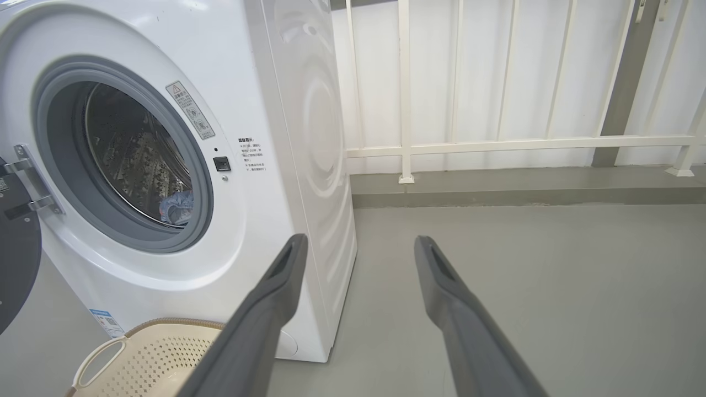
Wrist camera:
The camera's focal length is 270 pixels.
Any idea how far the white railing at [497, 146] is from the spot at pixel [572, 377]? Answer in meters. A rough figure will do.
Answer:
0.85
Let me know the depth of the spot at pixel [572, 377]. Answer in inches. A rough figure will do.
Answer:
19
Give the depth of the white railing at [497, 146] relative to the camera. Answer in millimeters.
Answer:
1101
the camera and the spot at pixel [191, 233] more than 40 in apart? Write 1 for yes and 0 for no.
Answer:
0
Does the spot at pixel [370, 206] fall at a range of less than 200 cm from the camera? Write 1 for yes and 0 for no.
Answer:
1
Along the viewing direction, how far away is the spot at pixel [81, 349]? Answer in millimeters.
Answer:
654
